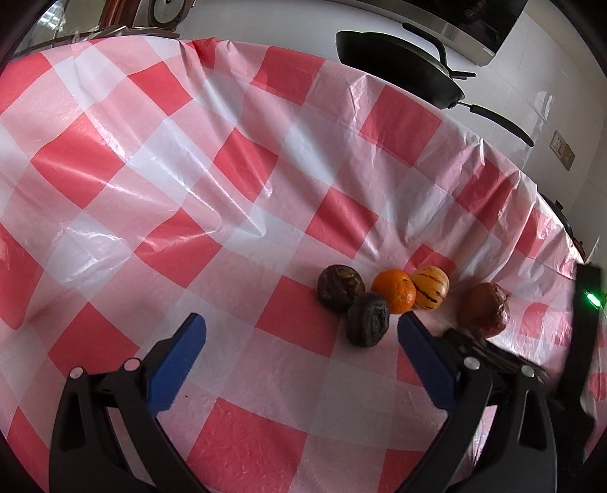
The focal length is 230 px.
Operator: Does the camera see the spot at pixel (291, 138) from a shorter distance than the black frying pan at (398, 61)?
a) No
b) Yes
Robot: b)
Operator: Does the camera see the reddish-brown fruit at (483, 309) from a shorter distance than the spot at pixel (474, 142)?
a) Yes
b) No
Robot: b)
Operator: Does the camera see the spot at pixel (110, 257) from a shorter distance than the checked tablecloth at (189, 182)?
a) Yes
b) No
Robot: a)
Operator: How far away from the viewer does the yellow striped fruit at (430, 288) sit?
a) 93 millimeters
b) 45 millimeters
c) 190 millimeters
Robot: c)
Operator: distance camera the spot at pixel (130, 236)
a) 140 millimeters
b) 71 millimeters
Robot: a)
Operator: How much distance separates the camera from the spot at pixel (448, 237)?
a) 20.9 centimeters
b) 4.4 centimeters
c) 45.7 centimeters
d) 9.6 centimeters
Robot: a)
